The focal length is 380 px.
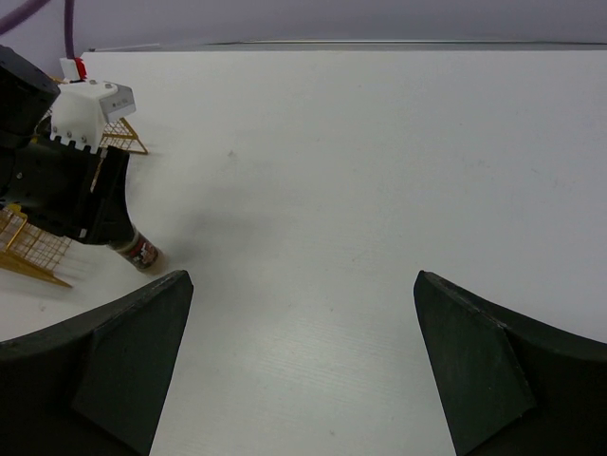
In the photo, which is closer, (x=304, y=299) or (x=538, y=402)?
(x=538, y=402)

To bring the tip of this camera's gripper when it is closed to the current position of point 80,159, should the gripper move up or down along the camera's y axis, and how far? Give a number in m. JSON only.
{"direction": "up", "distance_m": 0.083}

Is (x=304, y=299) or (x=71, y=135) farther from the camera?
(x=304, y=299)

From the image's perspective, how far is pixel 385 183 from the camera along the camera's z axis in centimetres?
51.8

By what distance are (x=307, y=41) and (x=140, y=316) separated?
751 mm

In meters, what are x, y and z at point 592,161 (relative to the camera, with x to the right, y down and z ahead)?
(0.375, -0.084, 0.474)

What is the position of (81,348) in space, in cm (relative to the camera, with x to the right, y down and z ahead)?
(-4.7, 2.6, 7.9)

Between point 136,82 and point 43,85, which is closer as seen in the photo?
point 43,85

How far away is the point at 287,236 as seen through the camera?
506 millimetres

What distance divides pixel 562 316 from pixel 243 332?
1.160 feet

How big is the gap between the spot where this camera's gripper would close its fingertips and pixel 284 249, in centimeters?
34.9

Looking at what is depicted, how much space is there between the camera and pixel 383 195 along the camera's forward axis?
509mm

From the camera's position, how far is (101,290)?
0.52 meters

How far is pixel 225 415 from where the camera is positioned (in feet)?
1.34

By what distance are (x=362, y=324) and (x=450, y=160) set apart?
10.31 inches

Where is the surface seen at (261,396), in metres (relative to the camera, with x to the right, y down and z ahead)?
(-0.043, 0.187, 0.411)

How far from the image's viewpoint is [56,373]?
7.1 centimetres

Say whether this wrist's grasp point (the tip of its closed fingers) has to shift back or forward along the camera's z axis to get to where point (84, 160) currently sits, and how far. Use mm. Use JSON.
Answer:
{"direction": "forward", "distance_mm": 193}

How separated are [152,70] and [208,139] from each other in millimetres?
269

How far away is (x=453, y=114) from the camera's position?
0.56 meters

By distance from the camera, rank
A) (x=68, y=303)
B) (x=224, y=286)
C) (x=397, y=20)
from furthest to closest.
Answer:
(x=397, y=20) > (x=68, y=303) > (x=224, y=286)

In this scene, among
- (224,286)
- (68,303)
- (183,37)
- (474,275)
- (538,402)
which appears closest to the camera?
(538,402)

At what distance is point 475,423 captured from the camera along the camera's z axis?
3.75 inches

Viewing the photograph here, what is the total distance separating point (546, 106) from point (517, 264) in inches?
10.26

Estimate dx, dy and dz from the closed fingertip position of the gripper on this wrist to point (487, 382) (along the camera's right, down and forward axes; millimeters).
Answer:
(45, 16, -61)

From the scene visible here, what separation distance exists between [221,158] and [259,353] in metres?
0.32

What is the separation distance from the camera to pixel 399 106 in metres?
0.58
